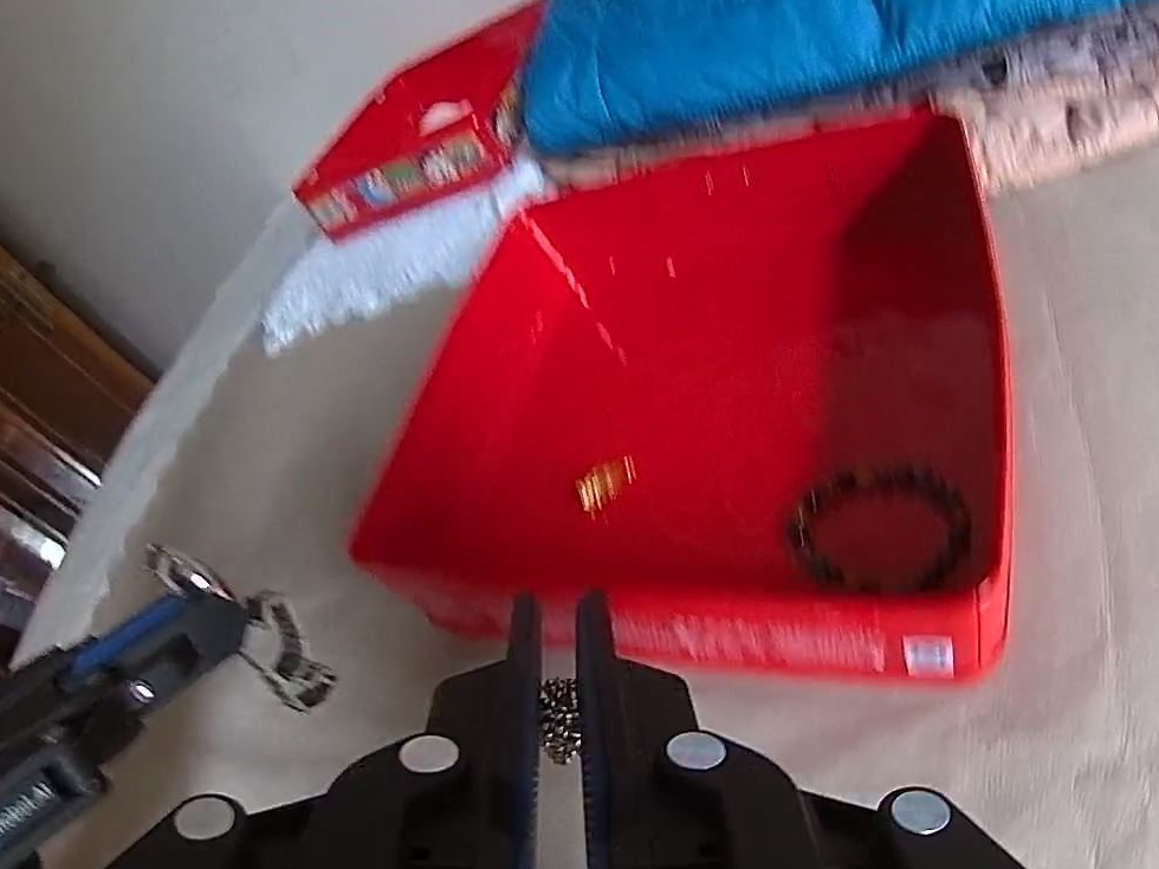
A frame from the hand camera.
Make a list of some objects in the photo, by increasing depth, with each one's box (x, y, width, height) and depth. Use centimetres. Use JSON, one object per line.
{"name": "red box", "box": [351, 111, 660, 570], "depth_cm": 35.9}
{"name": "white lace cloth", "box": [261, 154, 287, 201], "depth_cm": 53.3}

